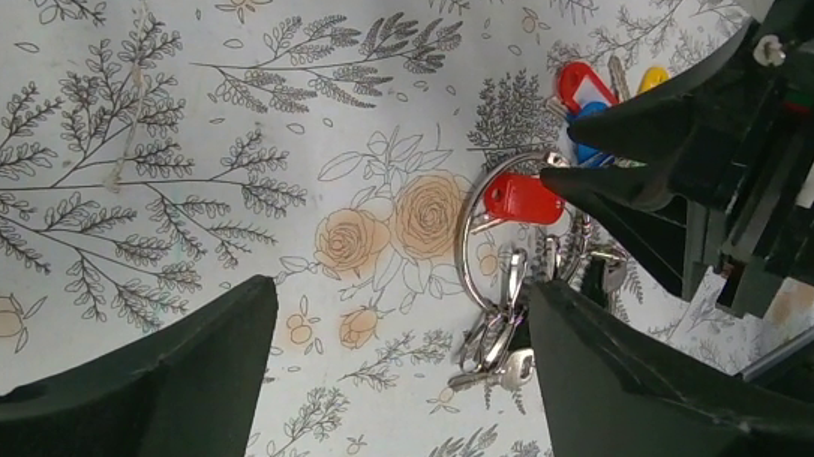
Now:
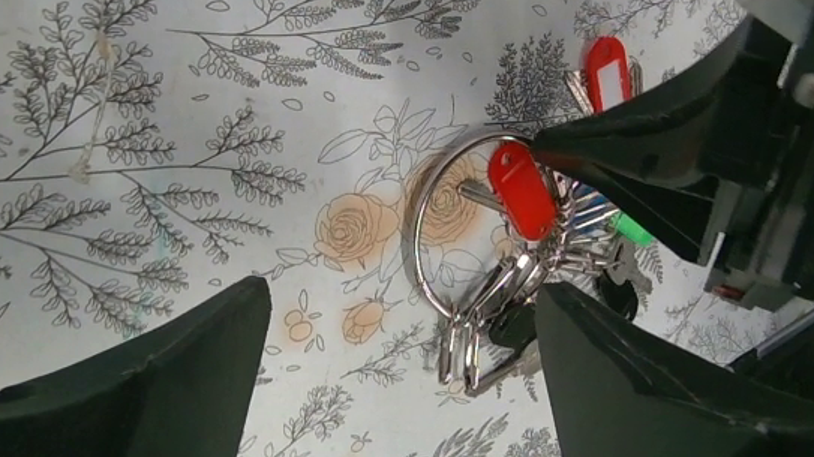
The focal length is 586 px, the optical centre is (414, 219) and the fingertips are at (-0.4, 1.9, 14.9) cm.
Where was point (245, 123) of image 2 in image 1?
[254, 144]
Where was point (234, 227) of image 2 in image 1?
[243, 235]
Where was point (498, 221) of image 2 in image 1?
[482, 238]
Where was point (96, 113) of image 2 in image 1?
[128, 132]
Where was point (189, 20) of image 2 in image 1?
[209, 55]
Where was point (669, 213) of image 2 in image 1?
[648, 236]
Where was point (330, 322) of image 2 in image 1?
[328, 327]
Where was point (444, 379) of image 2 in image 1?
[435, 387]
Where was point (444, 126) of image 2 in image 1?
[431, 150]
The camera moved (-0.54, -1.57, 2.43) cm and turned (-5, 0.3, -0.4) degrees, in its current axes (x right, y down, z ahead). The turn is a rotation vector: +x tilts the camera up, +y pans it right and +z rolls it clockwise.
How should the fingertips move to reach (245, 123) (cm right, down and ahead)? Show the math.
Match in image 1: (254, 144)
Lens distortion: small
Corrected for the turn = (254, 144) rotated by (5, -0.3, 0.4) degrees = (249, 90)
Disparity in y = 90 − 123 = -33 px
Pixels from centre = 90 − 219 = -129 px
Depth = (focal length × move down − pixels from centre × move ahead) ÷ disparity = (586 × (-1.57) − (-129) × 2.43) ÷ (-33) = (-920.02 − (-313.47)) ÷ (-33) = -606.55 ÷ (-33) = 18.4 cm
Right of the camera = (x − centre x) × depth ÷ focal length = (245 − 414) × 18.4 ÷ 586 = -5.3 cm
Down from the camera = (y − centre y) × depth ÷ focal length = (123 − 219) × 18.4 ÷ 586 = -3.0 cm
From the fingertips = (right, down, depth) − fingertips = (-5.3, -3.0, 18.4) − (-0.4, 1.9, 14.9) = (-4.9, -4.9, 3.5) cm
Between the fingers? no
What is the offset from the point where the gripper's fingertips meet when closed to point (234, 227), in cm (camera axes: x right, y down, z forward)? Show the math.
Match in image 1: (243, 235)
Lens distortion: small
Corrected for the turn = (243, 235) rotated by (5, -0.3, 0.4) degrees = (239, 183)
Disparity in y = 183 − 227 = -44 px
Pixels from centre = 183 − 219 = -36 px
Depth = (focal length × move down − pixels from centre × move ahead) ÷ disparity = (586 × (-1.57) − (-36) × 2.43) ÷ (-44) = (-920.02 − (-87.48)) ÷ (-44) = -832.54 ÷ (-44) = 18.9 cm
Right of the camera = (x − centre x) × depth ÷ focal length = (234 − 414) × 18.9 ÷ 586 = -5.8 cm
Down from the camera = (y − centre y) × depth ÷ focal length = (227 − 219) × 18.9 ÷ 586 = 0.3 cm
From the fingertips = (right, down, depth) − fingertips = (-5.8, 0.3, 18.9) − (-0.4, 1.9, 14.9) = (-5.4, -1.6, 4.0) cm
Between the fingers? no
